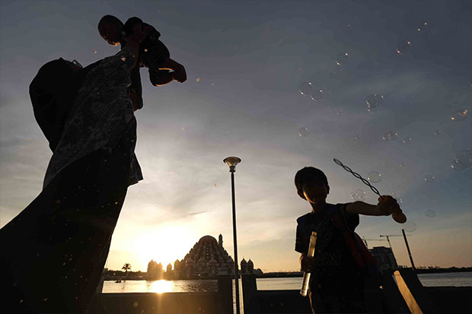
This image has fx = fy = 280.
> Which is nearer to us in this shot, the child's t-shirt or the bubble wand at 394,216?
a: the child's t-shirt
b: the bubble wand
b
> Distance from the bubble wand at 394,216 to the child's t-shirt at 330,251?
a: 33.8 centimeters
b: 73.8 centimeters
a
> How far does point 74,199 lie from the point of view of this shot?
a: 36.4 centimeters
b: 227.7 centimeters
c: 67.1 centimeters
d: 123.6 centimeters
c
> For this image, determine the depth of point 48,204.
a: 64.7 centimeters
b: 126.1 centimeters
a
